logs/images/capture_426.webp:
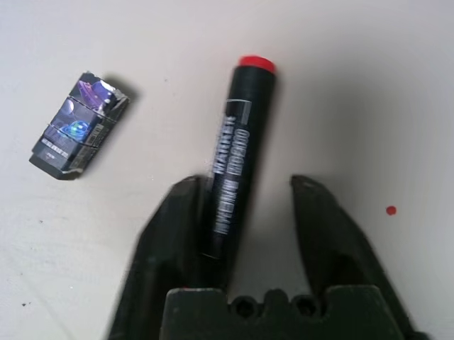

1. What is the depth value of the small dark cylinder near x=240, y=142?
11.3 cm
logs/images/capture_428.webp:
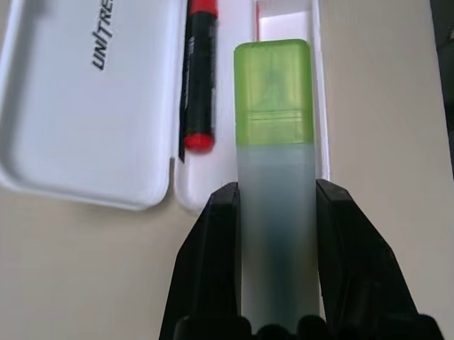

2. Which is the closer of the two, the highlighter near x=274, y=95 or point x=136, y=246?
the highlighter near x=274, y=95
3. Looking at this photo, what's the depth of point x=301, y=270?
10.5 cm
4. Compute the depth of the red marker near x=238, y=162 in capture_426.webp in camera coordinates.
11.3 cm
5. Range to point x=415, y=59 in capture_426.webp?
12.3 cm
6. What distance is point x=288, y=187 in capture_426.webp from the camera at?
12.5 cm
